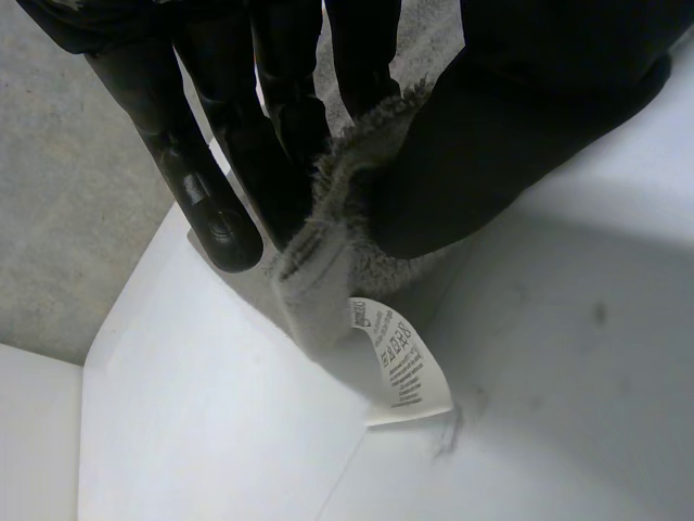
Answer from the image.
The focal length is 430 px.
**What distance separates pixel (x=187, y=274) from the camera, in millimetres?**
Pixel (x=187, y=274) sits 454 mm from the camera.

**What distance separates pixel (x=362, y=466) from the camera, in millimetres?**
The distance between the lens and pixel (x=362, y=466) is 178 mm.

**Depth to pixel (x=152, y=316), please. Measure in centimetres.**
Along the camera's viewing axis, pixel (x=152, y=316) is 47.1 cm out.

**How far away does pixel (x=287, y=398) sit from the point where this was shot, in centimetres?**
The camera sees pixel (x=287, y=398) at a depth of 24.0 cm.

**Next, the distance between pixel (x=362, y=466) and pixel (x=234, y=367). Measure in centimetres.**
In the real scene, pixel (x=362, y=466) and pixel (x=234, y=367) are separated by 15.2 cm, point to point.

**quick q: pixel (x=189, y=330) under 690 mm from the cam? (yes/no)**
yes

